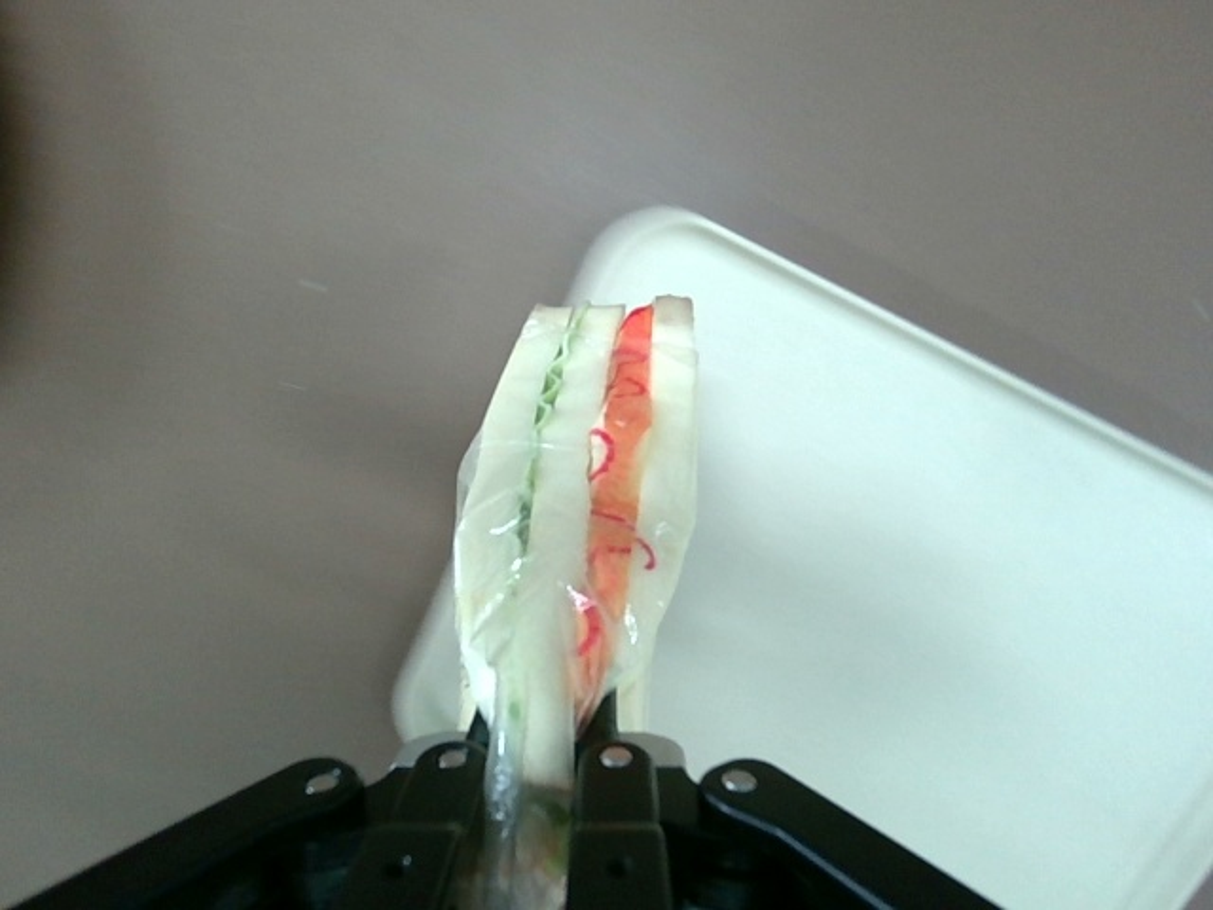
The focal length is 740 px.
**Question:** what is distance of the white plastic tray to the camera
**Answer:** 33 cm

